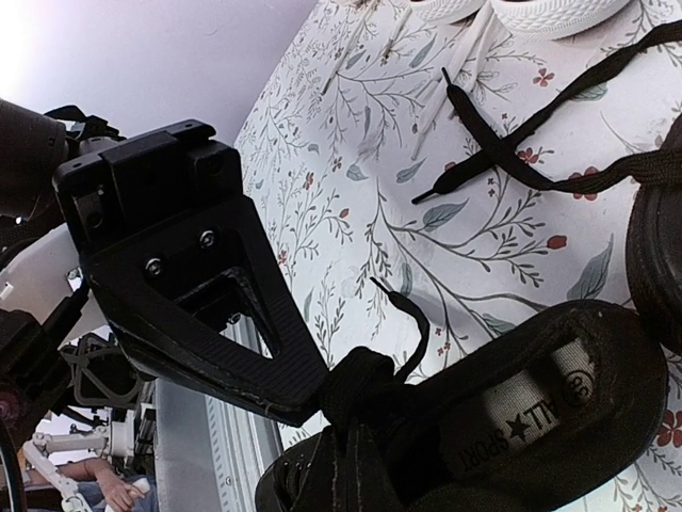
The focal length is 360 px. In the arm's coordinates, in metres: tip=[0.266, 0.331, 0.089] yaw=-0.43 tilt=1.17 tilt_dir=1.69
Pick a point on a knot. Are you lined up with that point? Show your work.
Knot: at (363, 373)
Going straight down, the gripper lands at: (469, 426)
Error right in the image ≈ 0.001 m
Error up in the image ≈ 0.019 m
Image right, in the arm's axes = (cos(yaw), sin(yaw)) = (cos(-0.43), sin(-0.43)) = (0.909, -0.417)
Image up, in the arm's axes = (-sin(yaw), cos(yaw)) = (0.417, 0.909)
Move = error right · image right + error up · image up = 0.001 · (0.909, -0.417) + 0.019 · (0.417, 0.909) = (0.009, 0.017) m
New position = tip + move = (0.266, 0.331) + (0.009, 0.017) = (0.275, 0.348) m
Length of the move = √(0.009² + 0.017²) = 0.019 m
Lined up (within 0.02 m)? 0.019 < 0.02, so yes
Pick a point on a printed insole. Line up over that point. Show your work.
Printed insole: at (501, 421)
Going straight down, the gripper lands at: (469, 426)
Error right in the image ≈ 0.013 m
Error up in the image ≈ 0.000 m
Image right, in the arm's axes = (cos(yaw), sin(yaw)) = (cos(-0.43), sin(-0.43)) = (0.909, -0.417)
Image up, in the arm's axes = (-sin(yaw), cos(yaw)) = (0.417, 0.909)
Move = error right · image right + error up · image up = 0.013 · (0.909, -0.417) + 0.000 · (0.417, 0.909) = (0.012, -0.005) m
New position = tip + move = (0.266, 0.331) + (0.012, -0.005) = (0.278, 0.326) m
Length of the move = √(0.012² + (-0.005)²) = 0.013 m
Lined up before moving (within 0.02 m)? 0.013 < 0.02, so yes
